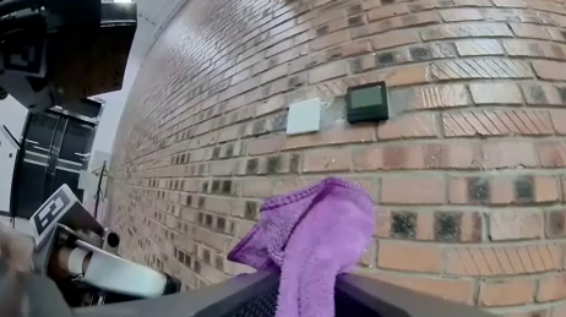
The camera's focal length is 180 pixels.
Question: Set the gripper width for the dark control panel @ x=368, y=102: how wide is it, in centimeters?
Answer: roughly 8.8 centimeters

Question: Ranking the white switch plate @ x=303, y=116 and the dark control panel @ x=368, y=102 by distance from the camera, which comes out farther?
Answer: The white switch plate is further away.

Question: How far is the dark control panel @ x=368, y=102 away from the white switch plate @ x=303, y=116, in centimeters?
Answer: approx 16.3 centimeters

